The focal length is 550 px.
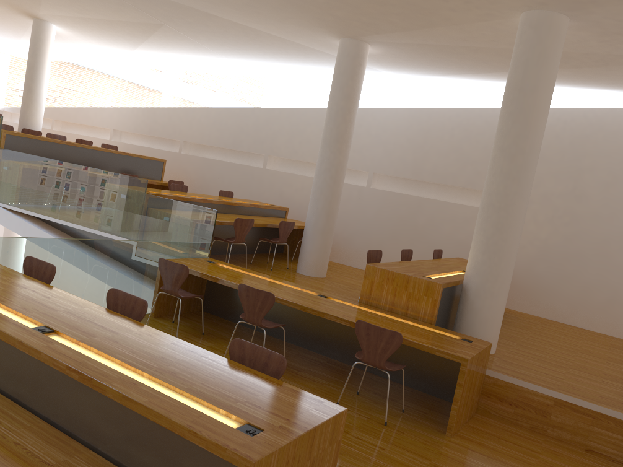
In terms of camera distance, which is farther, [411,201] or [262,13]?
[411,201]

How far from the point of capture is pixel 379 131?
917 cm

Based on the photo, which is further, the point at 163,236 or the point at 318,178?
the point at 318,178

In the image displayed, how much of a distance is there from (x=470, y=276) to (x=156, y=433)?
12.0ft

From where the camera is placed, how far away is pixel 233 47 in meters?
9.47

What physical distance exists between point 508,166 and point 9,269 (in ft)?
13.9

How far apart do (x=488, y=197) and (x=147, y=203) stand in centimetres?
394

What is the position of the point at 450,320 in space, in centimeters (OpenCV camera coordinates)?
(137, 86, 542)

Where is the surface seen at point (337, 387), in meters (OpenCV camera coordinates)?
(0.22, 1.29, 4.62)

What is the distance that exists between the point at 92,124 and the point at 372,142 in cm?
723

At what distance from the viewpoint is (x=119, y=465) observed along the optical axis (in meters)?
2.37

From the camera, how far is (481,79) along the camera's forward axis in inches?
318

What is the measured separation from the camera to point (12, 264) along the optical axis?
175 inches

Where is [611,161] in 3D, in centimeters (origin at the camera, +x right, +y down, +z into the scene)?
(407, -97, 743)

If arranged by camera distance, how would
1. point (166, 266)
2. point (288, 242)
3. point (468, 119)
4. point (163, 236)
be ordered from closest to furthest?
point (166, 266) < point (163, 236) < point (468, 119) < point (288, 242)

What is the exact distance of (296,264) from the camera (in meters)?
8.45

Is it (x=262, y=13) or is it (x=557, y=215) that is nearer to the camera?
(x=262, y=13)

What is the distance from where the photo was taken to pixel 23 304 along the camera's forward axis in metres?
3.30

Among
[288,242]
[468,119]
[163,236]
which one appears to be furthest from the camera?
[288,242]

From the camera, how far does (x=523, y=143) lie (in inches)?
196

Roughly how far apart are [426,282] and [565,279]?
374 cm

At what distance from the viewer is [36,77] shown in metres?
11.0

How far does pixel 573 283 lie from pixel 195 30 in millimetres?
6990
